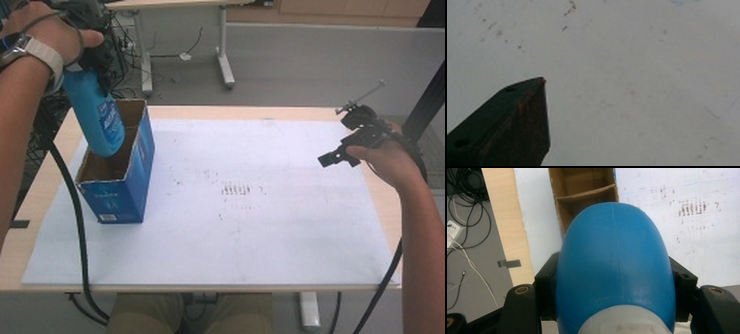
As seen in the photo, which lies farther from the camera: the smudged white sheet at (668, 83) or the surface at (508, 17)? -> surface at (508, 17)
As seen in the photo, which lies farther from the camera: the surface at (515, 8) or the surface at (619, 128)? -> surface at (515, 8)
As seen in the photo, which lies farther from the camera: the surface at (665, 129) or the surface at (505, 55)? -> surface at (505, 55)
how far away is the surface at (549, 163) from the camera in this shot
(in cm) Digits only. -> 25.5
